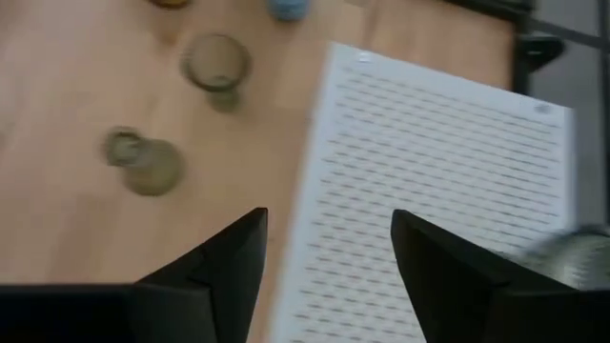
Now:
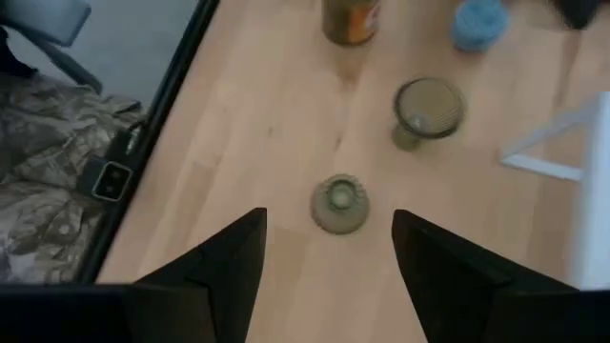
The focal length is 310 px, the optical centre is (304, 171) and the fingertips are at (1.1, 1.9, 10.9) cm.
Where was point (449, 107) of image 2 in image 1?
[237, 62]
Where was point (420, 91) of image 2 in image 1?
[210, 47]
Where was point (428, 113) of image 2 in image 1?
[227, 71]
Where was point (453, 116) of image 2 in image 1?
[240, 68]
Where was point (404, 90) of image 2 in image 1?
[193, 45]
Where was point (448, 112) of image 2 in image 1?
[238, 66]
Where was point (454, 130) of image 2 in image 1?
[241, 80]
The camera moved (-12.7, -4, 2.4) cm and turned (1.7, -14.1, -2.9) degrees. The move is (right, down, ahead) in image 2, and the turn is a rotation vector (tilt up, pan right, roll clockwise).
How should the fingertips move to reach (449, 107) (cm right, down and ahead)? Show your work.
Same point in image 1: (237, 62)
Lens distortion: small
Without the rotation = (237, 62) rotated by (-1.7, 14.1, 2.9) degrees = (320, 73)
Shift in x = 320 − 449 = -129 px
Pixels from centre = 320 − 304 = 16 px
Depth = (focal length × move right − pixels from centre × move ahead) / shift = (310 × (-12.7) − 16 × 2.4) / (-129) = (-3937 − 38.4) / (-129) = -3975.4 / (-129) = 30.8 cm
Right of the camera = (x − centre x) × depth / focal length = (449 − 304) × 30.8 / 310 = 14.4 cm
Down from the camera = (y − centre y) × depth / focal length = (107 − 171) × 30.8 / 310 = -6.4 cm
From the fingertips = (right, down, depth) − fingertips = (14.4, -6.4, 30.8) − (1.1, 1.9, 10.9) = (13.3, -8.3, 19.9) cm
Would the fingertips close on that exact spot? no
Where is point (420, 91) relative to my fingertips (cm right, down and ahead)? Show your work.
Same point in image 1: (210, 47)
Lens distortion: small
Without the rotation = (210, 47) rotated by (-1.7, 14.1, 2.9) degrees = (295, 60)
Shift in x = 295 − 420 = -125 px
Pixels from centre = 295 − 304 = -9 px
Depth = (focal length × move right − pixels from centre × move ahead) / shift = (310 × (-12.7) − (-9) × 2.4) / (-125) = (-3937 − (-21.6)) / (-125) = -3915.4 / (-125) = 31.3 cm
Right of the camera = (x − centre x) × depth / focal length = (420 − 304) × 31.3 / 310 = 11.7 cm
Down from the camera = (y − centre y) × depth / focal length = (91 − 171) × 31.3 / 310 = -8.1 cm
From the fingertips = (right, down, depth) − fingertips = (11.7, -8.1, 31.3) − (1.1, 1.9, 10.9) = (10.6, -10.0, 20.4) cm
Would the fingertips close on that exact spot? no
